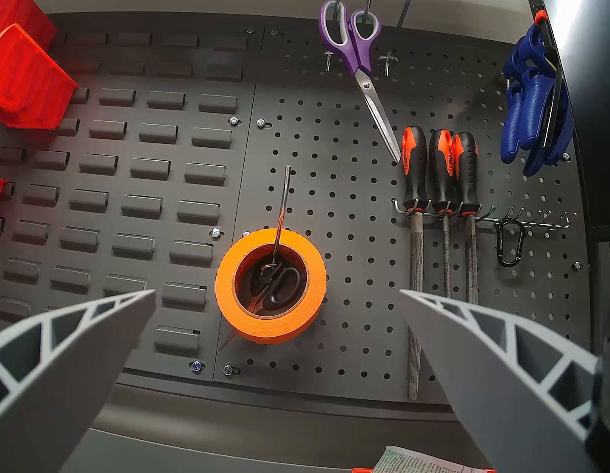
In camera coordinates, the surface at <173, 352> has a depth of 402 mm.
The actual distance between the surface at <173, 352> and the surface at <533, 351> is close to 398 mm.
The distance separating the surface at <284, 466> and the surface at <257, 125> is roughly 391 mm.
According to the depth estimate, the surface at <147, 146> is 446 mm from the camera.
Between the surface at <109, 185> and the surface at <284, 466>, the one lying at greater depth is the surface at <109, 185>.
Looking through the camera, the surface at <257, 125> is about 456 mm away.
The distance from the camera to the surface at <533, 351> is 73 mm.
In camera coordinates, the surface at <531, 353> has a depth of 73 mm.
